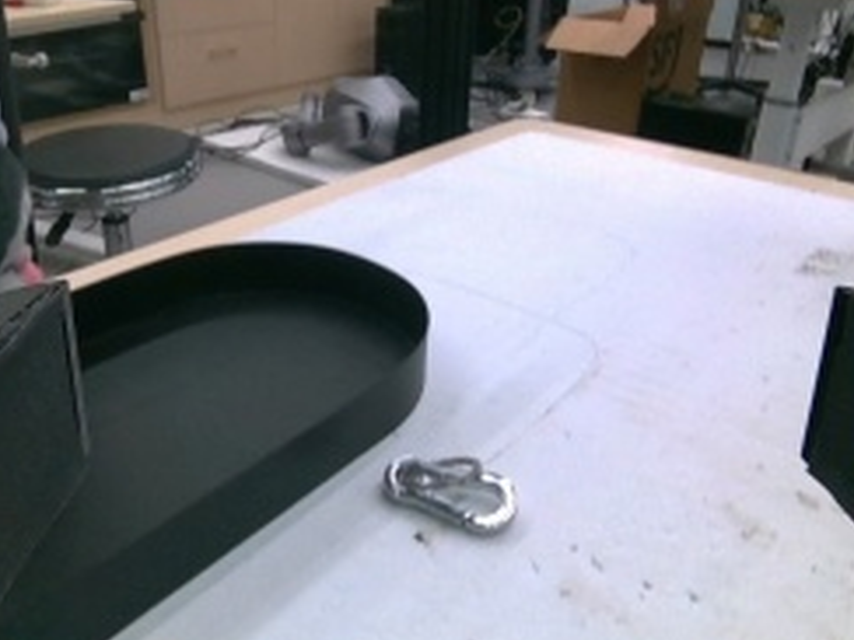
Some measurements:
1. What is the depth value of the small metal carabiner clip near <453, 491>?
27.3 cm
